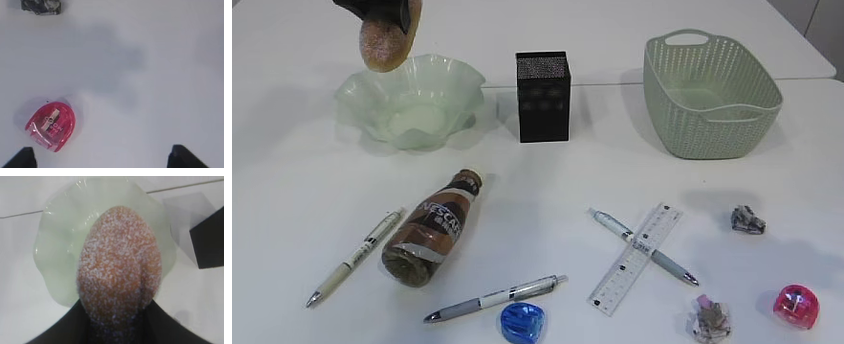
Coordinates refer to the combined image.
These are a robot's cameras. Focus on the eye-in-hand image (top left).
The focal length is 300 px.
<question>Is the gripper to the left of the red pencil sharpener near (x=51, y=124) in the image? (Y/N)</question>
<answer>N.</answer>
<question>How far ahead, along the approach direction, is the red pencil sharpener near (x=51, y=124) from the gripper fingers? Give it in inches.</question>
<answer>Looks like 4.9 in.</answer>
